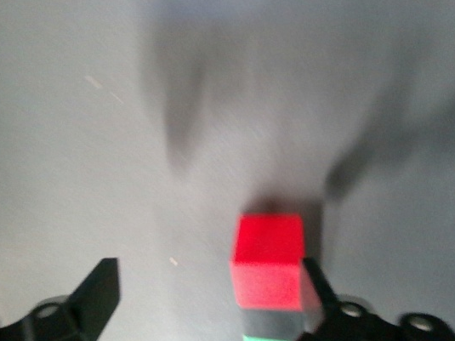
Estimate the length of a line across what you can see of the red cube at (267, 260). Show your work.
Real size ≈ 4.7 cm
Edge pixels: (267, 214), (267, 309)
Apparent size = 309 − 214 = 95 px
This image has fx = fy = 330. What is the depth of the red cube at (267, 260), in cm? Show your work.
Distance = focal length × real size / apparent size = 330 × 4.7 / 95 = 16.3 cm
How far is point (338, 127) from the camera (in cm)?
14.5
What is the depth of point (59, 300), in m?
0.259
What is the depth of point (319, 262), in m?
0.190
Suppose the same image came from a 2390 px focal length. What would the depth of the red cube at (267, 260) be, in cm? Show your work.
Distance = focal length × real size / apparent size = 2390 × 4.7 / 95 = 118.2 cm
